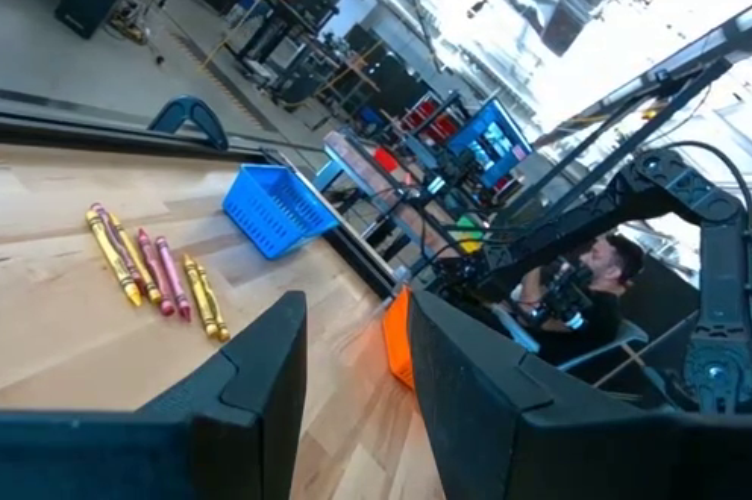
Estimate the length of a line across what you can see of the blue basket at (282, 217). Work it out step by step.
True span ≈ 10.7 cm
Edges: (239, 174), (306, 241)
Span in pixels = √((306 - 239)² + (241 - 174)²) = 95 px
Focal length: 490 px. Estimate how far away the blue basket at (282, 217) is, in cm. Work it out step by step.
Depth = focal length · true span / span in pixels = 490 · 10.7 / 95 = 55.2 cm
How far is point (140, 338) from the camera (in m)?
0.33
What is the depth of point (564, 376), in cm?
6.7
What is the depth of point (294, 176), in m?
0.68
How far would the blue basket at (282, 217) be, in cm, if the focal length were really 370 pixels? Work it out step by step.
Depth = focal length · true span / span in pixels = 370 · 10.7 / 95 = 41.7 cm
